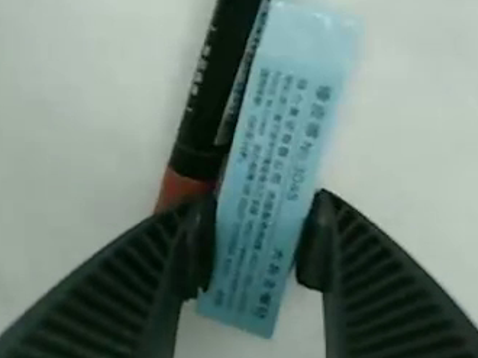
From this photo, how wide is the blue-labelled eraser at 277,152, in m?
Roughly 0.017 metres.

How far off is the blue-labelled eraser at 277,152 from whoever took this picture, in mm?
Roughly 124 millimetres.

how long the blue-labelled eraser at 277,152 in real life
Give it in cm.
Roughly 6.6 centimetres.

